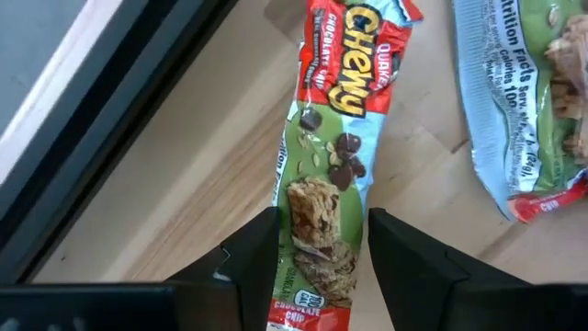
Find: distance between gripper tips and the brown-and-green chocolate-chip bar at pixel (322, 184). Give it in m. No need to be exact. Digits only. 0.02
